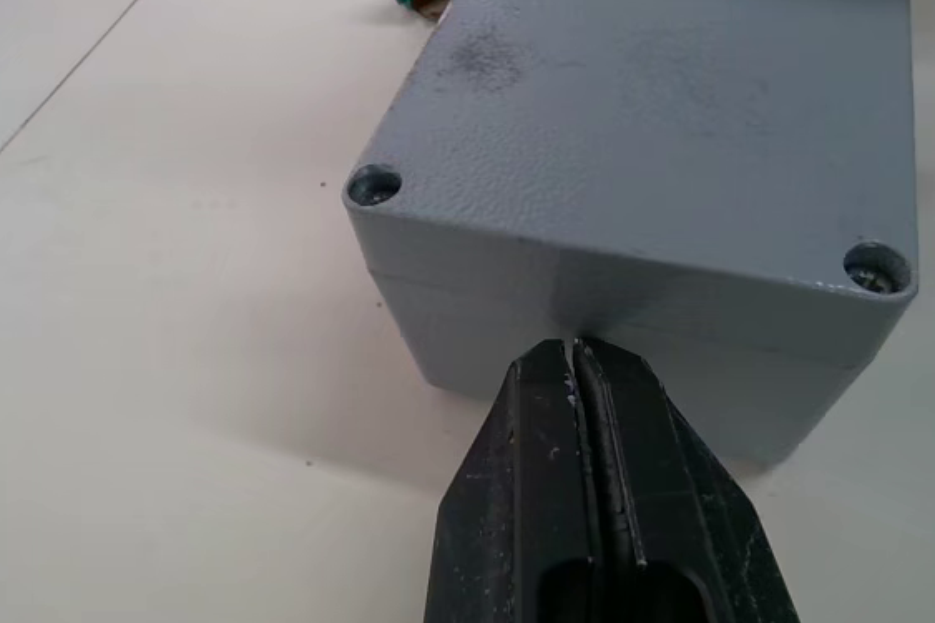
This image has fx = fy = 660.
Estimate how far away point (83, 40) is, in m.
0.226
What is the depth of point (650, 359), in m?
0.098
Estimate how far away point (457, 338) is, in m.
0.112
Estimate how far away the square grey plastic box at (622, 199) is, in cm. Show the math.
Real size ~ 7.3 cm
Endpoints: (350, 181), (913, 219)
Size in pixels = sqrt((913 - 350)**2 + (219 - 181)**2) = 564 px
Depth = focal length * real size / size in pixels = 660 * 7.3 / 564 = 8.5 cm
